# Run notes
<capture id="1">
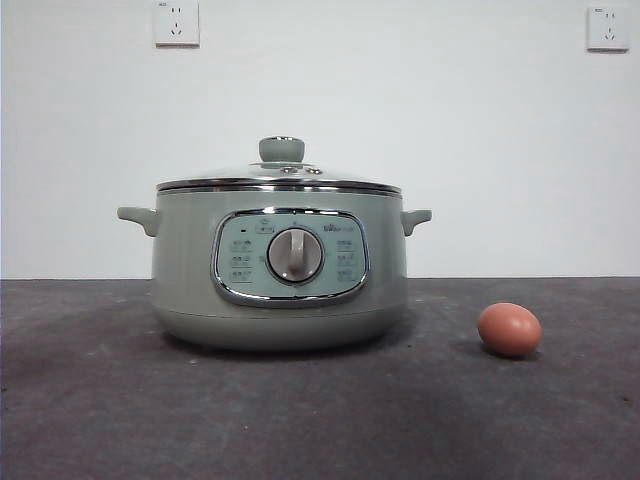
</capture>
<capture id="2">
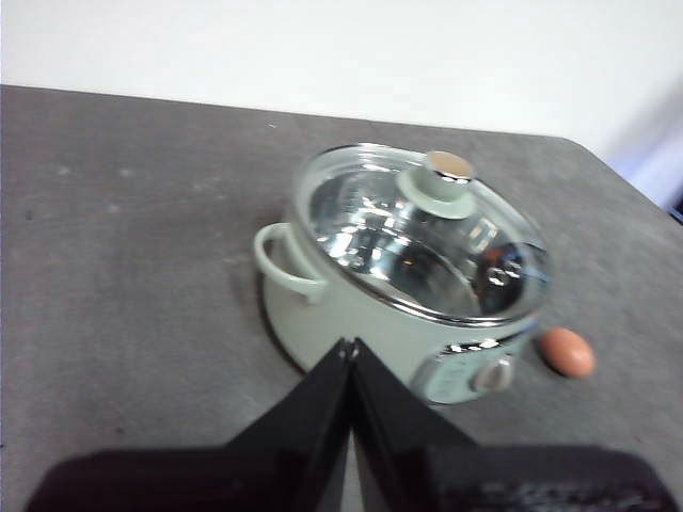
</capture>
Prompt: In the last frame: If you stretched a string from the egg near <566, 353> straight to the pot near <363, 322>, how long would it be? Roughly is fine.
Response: About 282 millimetres

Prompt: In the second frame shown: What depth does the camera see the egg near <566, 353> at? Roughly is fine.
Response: About 515 millimetres

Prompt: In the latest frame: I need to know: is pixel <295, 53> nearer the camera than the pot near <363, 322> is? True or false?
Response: False

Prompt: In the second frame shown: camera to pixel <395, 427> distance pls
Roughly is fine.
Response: About 84 millimetres

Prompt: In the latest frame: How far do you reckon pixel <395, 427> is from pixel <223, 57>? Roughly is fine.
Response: About 756 millimetres

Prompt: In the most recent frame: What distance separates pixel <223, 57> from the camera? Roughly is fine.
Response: About 734 millimetres

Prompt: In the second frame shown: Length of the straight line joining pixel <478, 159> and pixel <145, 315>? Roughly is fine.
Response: About 670 millimetres

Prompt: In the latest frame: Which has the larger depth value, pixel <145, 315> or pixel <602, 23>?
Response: Pixel <602, 23>

